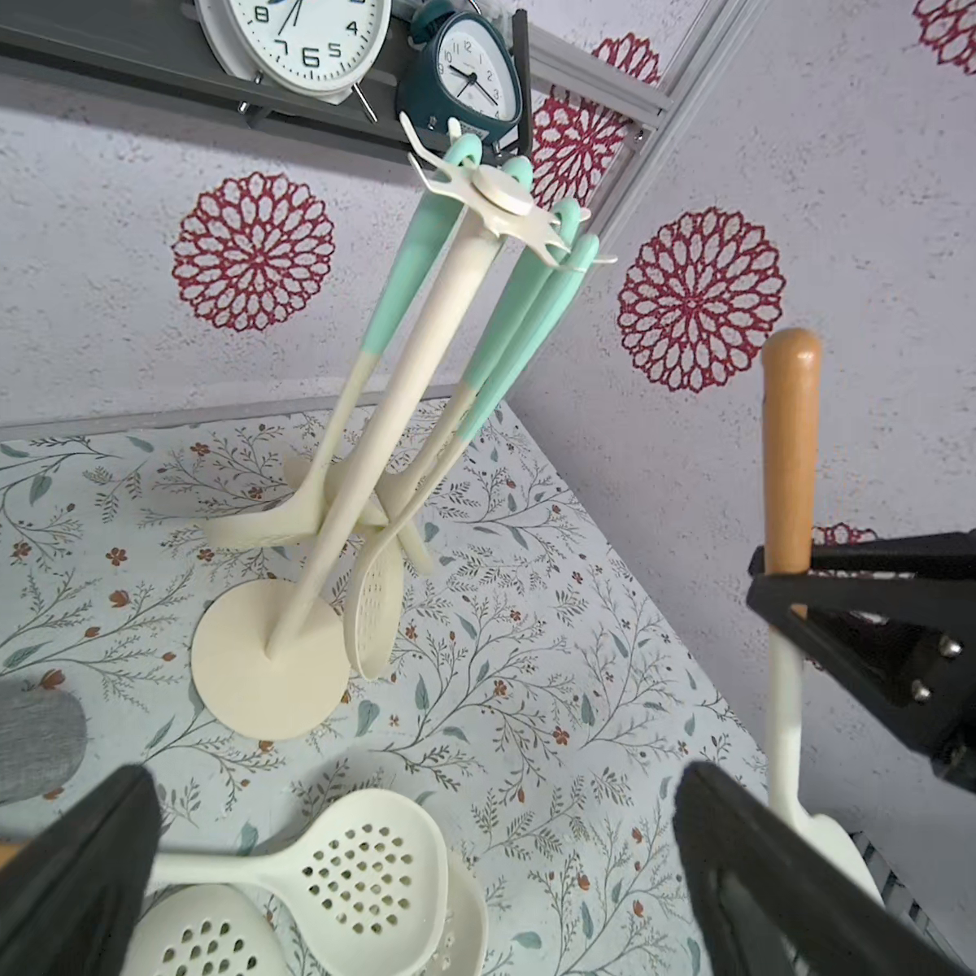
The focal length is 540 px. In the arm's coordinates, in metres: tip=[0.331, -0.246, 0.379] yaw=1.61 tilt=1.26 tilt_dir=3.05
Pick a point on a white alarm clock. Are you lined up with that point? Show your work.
White alarm clock: at (309, 45)
Spot straight below the gripper: (199, 973)
Offset right in the picture ≈ -0.080 m (as if seen from straight overhead; perspective puts the point's pixel right of the landing spot)
Offset up in the picture ≈ 0.368 m
Picture right, in the arm's axes = (cos(yaw), sin(yaw)) = (cos(1.61), sin(1.61)) = (-0.039, 0.999)
Picture up, in the arm's axes = (-sin(yaw), cos(yaw)) = (-0.999, -0.039)
Move = offset right · picture right + offset up · picture up = -0.080 · (-0.039, 0.999) + 0.368 · (-0.999, -0.039) = (-0.365, -0.094) m
Target = tip + move = (0.331, -0.246) + (-0.365, -0.094) = (-0.034, -0.340) m
Length of the move = √((-0.365)² + (-0.094)²) = 0.377 m
Lined up (within 0.02 m)? 0.377 ≥ 0.02, so no
